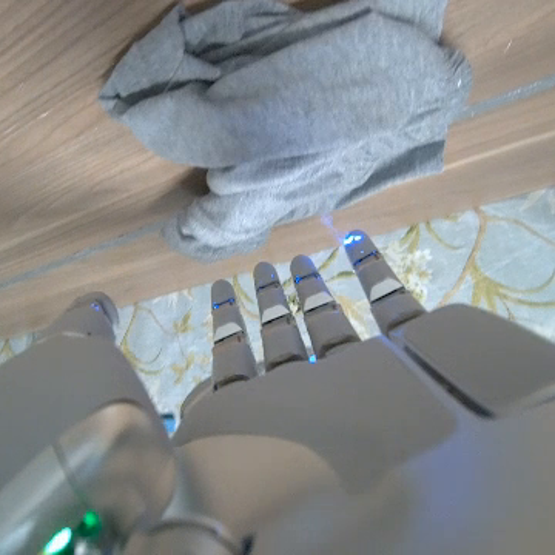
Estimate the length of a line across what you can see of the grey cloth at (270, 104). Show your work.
Actual size ≈ 20.9 cm
Edge pixels: (156, 152), (439, 33)
Apparent size = √((439 - 156)² + (152 - 33)²) = 307 px
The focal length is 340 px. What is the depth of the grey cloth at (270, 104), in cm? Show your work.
Distance from the camera = focal length × actual size / apparent size = 340 × 20.9 / 307 = 23.1 cm
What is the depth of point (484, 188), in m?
0.487
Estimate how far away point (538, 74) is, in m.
0.292
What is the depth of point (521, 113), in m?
0.340
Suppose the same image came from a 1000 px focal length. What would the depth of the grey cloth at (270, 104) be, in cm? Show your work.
Distance from the camera = focal length × actual size / apparent size = 1000 × 20.9 / 307 = 68.1 cm
